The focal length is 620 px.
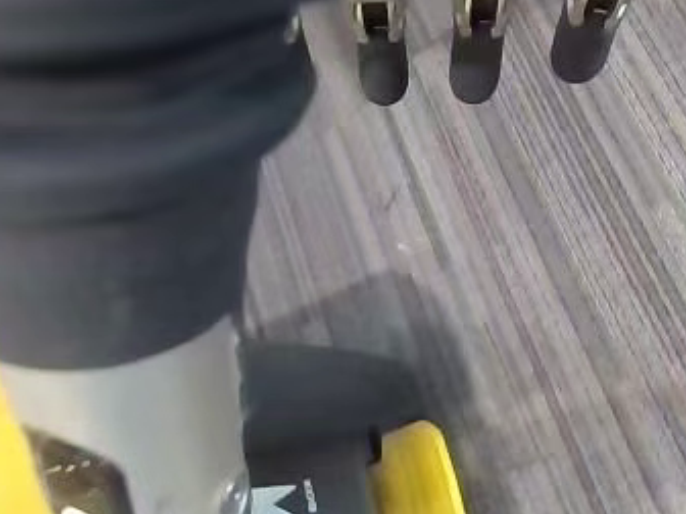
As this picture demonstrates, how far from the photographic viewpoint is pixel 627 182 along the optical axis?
594 mm

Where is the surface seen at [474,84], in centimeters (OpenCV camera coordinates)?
(4.0, -5.4, 18.8)

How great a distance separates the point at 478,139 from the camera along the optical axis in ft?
2.27

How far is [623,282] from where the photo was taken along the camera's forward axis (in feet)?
1.91

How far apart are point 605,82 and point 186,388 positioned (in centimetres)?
65.5

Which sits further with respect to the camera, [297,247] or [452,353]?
[297,247]

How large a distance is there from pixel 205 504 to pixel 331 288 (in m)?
0.70

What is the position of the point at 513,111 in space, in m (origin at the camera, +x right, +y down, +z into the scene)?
(0.188, -0.163, 0.674)

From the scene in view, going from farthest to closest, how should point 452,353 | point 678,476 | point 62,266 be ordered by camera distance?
point 452,353
point 678,476
point 62,266

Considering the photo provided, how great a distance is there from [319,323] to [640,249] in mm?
385

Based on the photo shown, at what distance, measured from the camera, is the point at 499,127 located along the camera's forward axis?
0.68 metres

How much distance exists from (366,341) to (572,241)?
26.5cm

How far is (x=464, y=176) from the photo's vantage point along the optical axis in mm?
697

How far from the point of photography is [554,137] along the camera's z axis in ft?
2.11

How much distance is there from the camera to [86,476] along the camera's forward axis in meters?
0.07

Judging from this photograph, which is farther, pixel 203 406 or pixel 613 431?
pixel 613 431

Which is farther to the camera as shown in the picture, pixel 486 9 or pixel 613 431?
pixel 613 431

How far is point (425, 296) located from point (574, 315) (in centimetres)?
16.7

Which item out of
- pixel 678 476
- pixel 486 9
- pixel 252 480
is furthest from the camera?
pixel 678 476

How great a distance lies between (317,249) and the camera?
805 millimetres

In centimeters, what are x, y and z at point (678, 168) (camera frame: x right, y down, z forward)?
(31.8, -8.5, 57.0)

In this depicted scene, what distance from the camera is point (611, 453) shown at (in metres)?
0.56

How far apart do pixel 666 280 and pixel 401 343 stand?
0.29m
